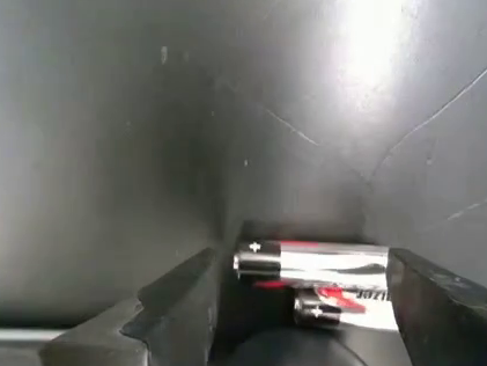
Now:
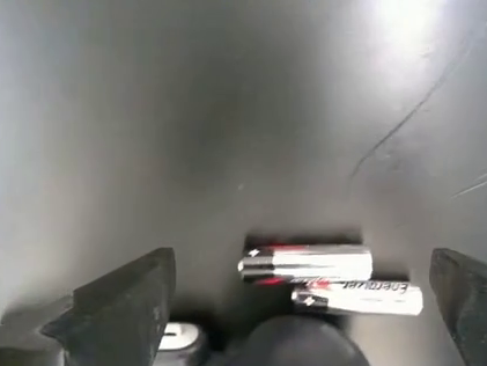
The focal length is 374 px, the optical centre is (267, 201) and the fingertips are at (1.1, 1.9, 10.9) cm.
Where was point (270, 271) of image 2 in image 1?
[274, 272]
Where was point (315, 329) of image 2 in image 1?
[322, 348]
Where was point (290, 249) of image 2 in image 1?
[299, 246]
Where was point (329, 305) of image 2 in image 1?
[340, 318]
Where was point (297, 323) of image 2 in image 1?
[299, 339]
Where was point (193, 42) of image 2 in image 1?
out of view
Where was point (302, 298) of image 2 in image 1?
[308, 307]
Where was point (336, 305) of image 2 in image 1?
[347, 318]
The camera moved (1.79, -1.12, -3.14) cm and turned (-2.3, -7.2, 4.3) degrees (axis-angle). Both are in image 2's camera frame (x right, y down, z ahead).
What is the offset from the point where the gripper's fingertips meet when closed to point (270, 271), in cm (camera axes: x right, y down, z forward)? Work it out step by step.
Match in image 1: (274, 272)
Lens distortion: small
With the camera's turn undone = (274, 272) rotated by (2.3, 7.2, -4.3) degrees = (326, 255)
Parallax in x = 326 - 270 = 56 px
Pixels from centre = 326 - 267 = 59 px
Depth = (focal length * move right - pixels from centre * move ahead) / parallax = (374 * 1.79 - 59 * (-3.14)) / 56 = (669.46 - (-185.26)) / 56 = 854.72 / 56 = 15.3 cm
Right of the camera = (x - centre x) * depth / focal length = (270 - 267) * 15.3 / 374 = 0.1 cm
Down from the camera = (y - centre y) * depth / focal length = (271 - 201) * 15.3 / 374 = 2.9 cm
Offset = (right, down, depth) - fingertips = (0.1, 2.9, 15.3) - (1.1, 1.9, 10.9) = (-1.0, 1.0, 4.4) cm
Between the fingers? no
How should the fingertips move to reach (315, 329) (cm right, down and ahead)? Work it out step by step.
Match in image 1: (322, 348)
Lens distortion: small
With the camera's turn undone = (322, 348) rotated by (2.3, 7.2, -4.3) degrees = (381, 328)
Parallax in x = 381 - 315 = 66 px
Pixels from centre = 381 - 267 = 114 px
Depth = (focal length * move right - pixels from centre * move ahead) / parallax = (374 * 1.79 - 114 * (-3.14)) / 66 = (669.46 - (-357.96)) / 66 = 1027.42 / 66 = 15.6 cm
Right of the camera = (x - centre x) * depth / focal length = (315 - 267) * 15.6 / 374 = 2.0 cm
Down from the camera = (y - centre y) * depth / focal length = (329 - 201) * 15.6 / 374 = 5.3 cm
Offset = (right, down, depth) - fingertips = (2.0, 5.3, 15.6) - (1.1, 1.9, 10.9) = (0.9, 3.4, 4.7) cm
Between the fingers? no
